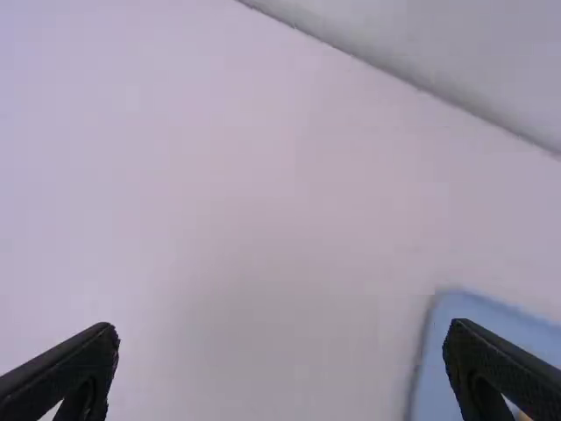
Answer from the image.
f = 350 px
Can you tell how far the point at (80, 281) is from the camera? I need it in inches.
9.9in

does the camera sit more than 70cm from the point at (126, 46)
Nope

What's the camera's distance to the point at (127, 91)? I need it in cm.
29.1cm

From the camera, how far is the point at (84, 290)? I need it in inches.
9.8in

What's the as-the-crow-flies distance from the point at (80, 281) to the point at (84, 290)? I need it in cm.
0.8cm

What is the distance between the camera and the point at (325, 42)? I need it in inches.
14.1in

